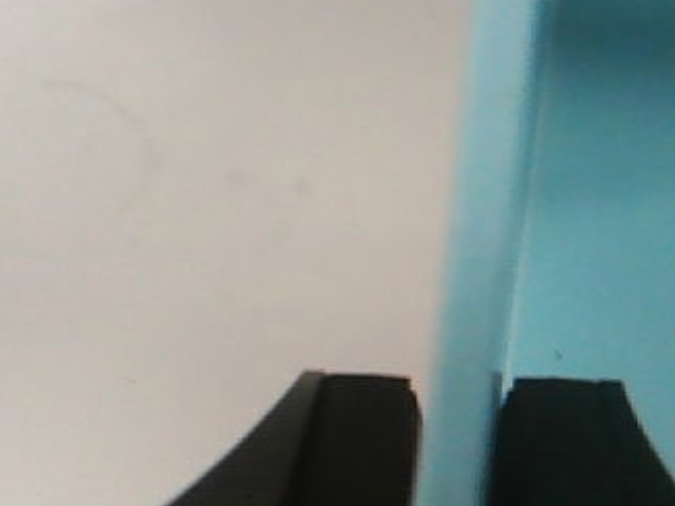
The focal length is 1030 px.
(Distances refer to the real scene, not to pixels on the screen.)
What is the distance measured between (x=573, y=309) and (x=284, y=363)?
0.285ft

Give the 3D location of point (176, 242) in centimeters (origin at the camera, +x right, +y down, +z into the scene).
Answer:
(-4.0, -0.3, 26.2)

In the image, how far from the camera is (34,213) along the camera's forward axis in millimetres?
266

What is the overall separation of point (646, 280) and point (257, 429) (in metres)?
0.113

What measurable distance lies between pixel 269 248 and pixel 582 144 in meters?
0.092

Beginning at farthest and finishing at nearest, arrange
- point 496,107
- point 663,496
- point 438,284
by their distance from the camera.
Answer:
point 438,284, point 496,107, point 663,496

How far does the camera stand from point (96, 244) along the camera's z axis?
0.265 metres

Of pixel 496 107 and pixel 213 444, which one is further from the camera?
pixel 213 444

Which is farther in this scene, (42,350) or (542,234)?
(42,350)

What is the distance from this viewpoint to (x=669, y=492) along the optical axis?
3.56 inches

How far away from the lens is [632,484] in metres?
0.091

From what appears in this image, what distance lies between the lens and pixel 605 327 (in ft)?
0.632

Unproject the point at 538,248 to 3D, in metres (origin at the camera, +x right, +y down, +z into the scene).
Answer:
(0.038, -0.001, 0.195)

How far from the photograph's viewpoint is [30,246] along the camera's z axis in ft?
0.871

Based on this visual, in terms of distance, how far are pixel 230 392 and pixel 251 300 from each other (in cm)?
2.4

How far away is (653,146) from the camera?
0.186 metres

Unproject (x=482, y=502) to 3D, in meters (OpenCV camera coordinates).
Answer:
(0.013, 0.022, 0.091)

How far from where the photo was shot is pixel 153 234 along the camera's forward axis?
0.263 metres

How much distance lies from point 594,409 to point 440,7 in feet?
0.491

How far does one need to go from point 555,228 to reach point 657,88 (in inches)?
1.26

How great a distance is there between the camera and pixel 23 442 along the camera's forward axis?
277 millimetres

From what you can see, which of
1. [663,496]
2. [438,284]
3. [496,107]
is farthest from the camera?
[438,284]

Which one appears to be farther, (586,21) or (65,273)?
(65,273)
